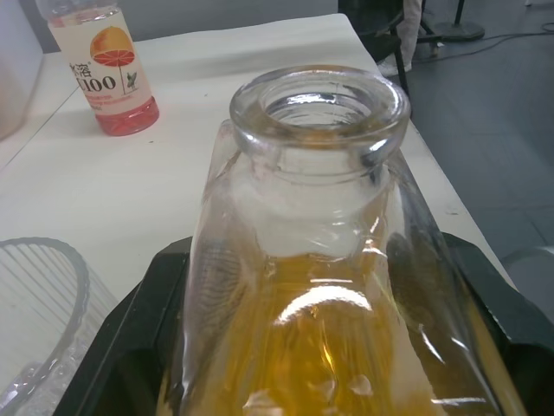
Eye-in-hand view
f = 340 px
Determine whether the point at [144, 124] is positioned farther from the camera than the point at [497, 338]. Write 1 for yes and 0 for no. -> 1
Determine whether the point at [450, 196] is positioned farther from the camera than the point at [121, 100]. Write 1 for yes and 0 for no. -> 0
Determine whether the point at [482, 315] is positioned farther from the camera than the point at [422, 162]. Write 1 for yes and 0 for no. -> 0
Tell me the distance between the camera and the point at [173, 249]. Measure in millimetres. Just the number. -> 72
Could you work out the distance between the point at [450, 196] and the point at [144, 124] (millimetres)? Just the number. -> 293
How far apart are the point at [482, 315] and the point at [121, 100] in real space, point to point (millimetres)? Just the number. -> 350
